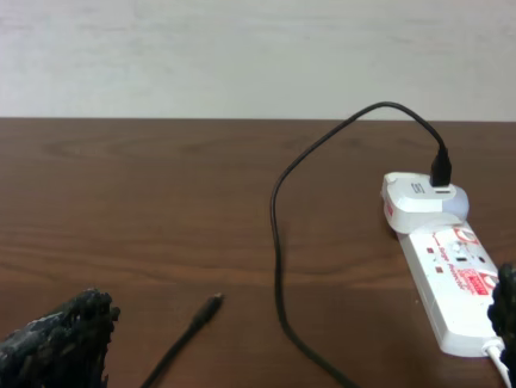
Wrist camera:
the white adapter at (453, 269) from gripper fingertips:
230 mm
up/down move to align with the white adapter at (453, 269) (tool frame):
down: 113 mm
